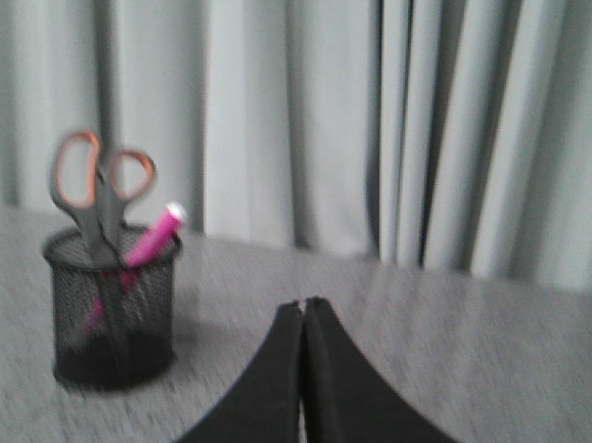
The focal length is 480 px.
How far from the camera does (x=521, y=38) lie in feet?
1.73

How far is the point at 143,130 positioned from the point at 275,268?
268mm

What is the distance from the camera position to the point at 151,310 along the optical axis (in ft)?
1.10

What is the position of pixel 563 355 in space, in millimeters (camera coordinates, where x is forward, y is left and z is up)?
(425, -236, -118)

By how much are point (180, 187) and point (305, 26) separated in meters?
0.28

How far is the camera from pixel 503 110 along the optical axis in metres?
0.56

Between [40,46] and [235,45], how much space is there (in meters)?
0.27

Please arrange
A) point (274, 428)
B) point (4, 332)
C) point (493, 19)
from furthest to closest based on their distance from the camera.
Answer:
point (493, 19) → point (4, 332) → point (274, 428)

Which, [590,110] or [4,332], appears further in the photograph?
[590,110]

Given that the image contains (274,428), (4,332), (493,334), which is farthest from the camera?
(493,334)

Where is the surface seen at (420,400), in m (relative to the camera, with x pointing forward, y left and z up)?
(0.350, -0.090, -0.129)

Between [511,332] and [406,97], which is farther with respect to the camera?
[406,97]

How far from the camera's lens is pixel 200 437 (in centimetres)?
6.4

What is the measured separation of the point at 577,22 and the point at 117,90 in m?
0.58

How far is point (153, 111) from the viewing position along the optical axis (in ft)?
2.11

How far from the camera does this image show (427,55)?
55.0 centimetres

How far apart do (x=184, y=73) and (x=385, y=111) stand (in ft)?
0.89

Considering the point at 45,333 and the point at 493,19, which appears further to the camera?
the point at 493,19

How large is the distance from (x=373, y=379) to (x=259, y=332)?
359mm

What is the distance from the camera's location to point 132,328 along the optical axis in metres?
0.33

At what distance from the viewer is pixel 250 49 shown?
57.8 cm

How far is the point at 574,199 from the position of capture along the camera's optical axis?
22.56 inches

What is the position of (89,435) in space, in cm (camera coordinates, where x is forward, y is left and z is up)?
(29.0, 12.1, -12.5)
